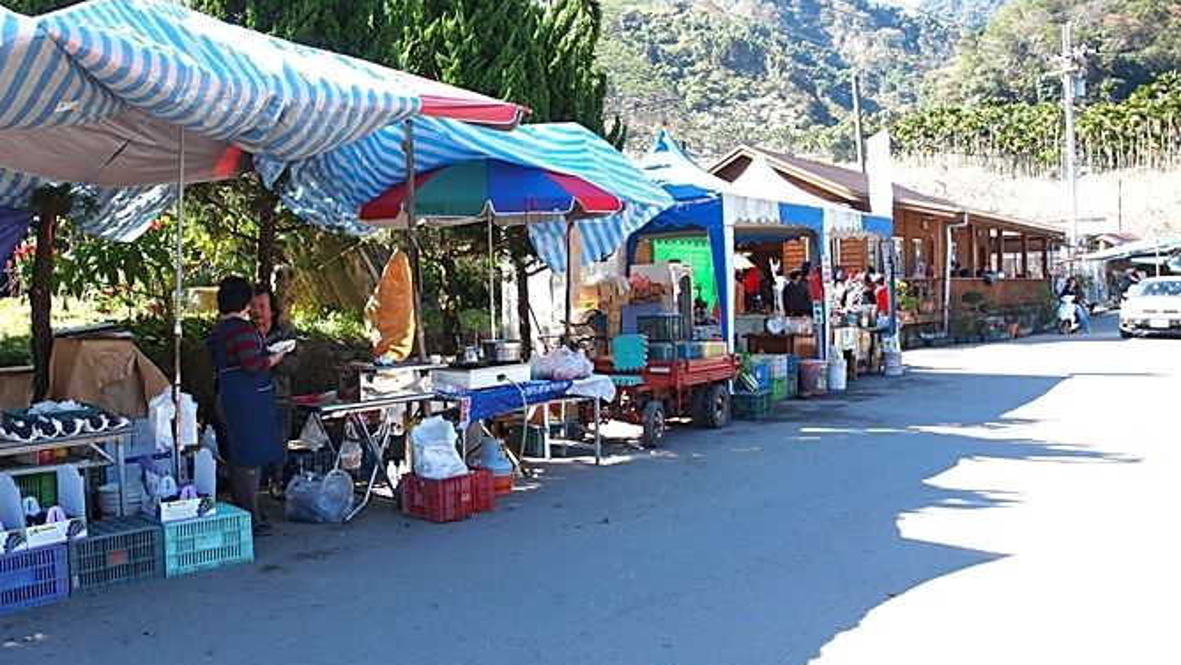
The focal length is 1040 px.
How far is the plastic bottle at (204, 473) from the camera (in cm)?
706.6
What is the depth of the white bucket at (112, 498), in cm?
681.2
